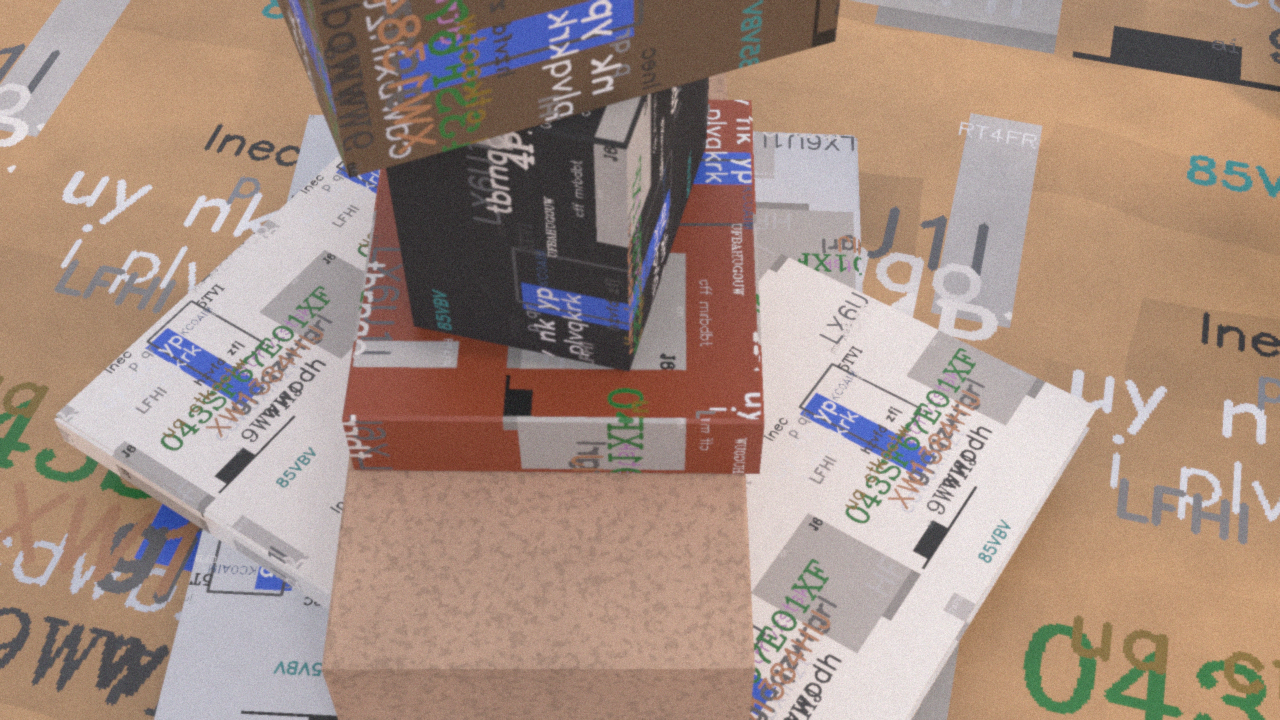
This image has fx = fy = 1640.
From the camera's viewpoint, the farther of the spot at column 102, row 290 and the spot at column 591, row 152 is the spot at column 102, row 290.
The z-distance from the camera to the spot at column 320, row 475 is 414 mm.
The distance between the lens and the spot at column 13, row 58 is 546 mm.
Of the two, the spot at column 841, row 652 and the spot at column 700, row 47, the one nearest the camera is the spot at column 700, row 47.
Looking through the camera, the spot at column 738, row 423 is about 339 mm away.
Between the spot at column 700, row 47 and the spot at column 320, row 475, the distance is 172 mm.
